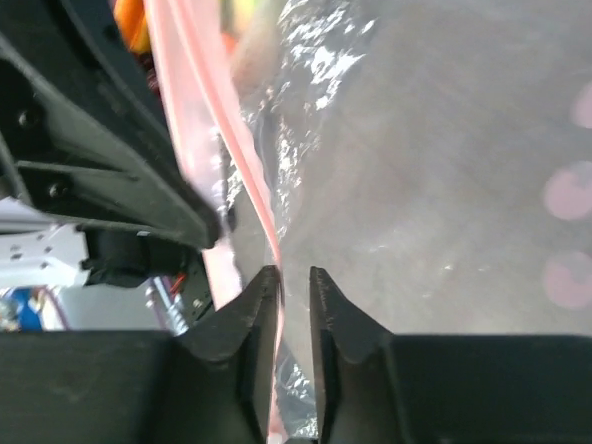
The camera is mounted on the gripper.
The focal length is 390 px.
Q1. How far from the camera would you say point (455, 171) is?
[A] 14.1 cm
[B] 21.8 cm
[C] 33.6 cm
[D] 9.1 cm
A1. C

Q2. How far from the camera would you say point (90, 135) is?
[A] 6.7 cm
[B] 13.7 cm
A2. B

Q3. How far from the camera would you say point (112, 95) is?
[A] 2.9 cm
[B] 6.3 cm
[C] 13.8 cm
A3. C

Q4. How far from the camera would you say point (271, 138) is?
[A] 47.9 cm
[B] 78.5 cm
A4. A

Q5. How far from the camera would you say point (476, 436) is?
[A] 9.5 cm
[B] 3.0 cm
[C] 5.3 cm
A5. B

Q6. How far from the camera would you say point (433, 402) is?
[A] 3.1 cm
[B] 5.7 cm
A6. A

